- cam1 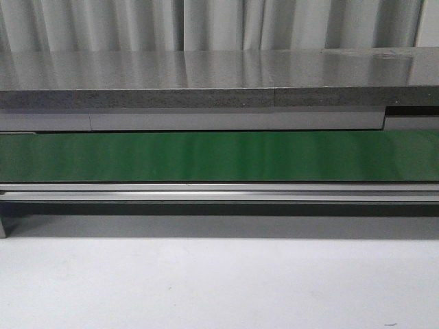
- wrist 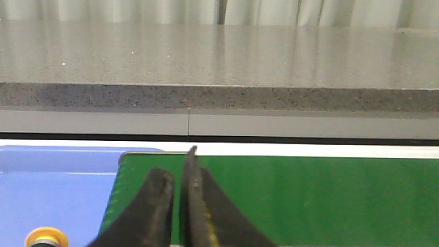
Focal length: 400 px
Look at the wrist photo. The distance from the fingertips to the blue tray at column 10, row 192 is 43 cm.
